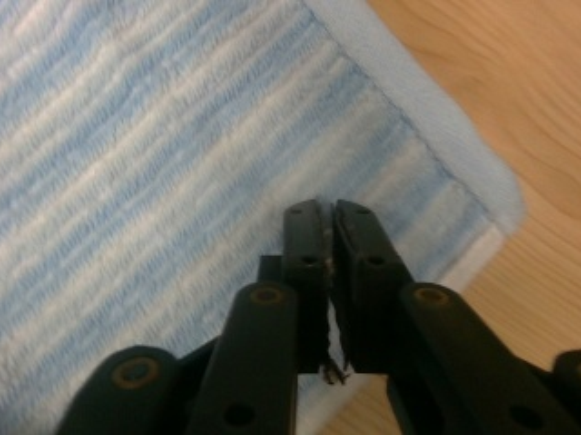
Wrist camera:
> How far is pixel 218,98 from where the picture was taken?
11.5cm
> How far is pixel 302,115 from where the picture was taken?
11.9cm
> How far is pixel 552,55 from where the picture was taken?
12.1cm
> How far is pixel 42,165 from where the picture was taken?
10.9cm
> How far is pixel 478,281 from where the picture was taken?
12.1cm
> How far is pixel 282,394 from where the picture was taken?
5.2cm
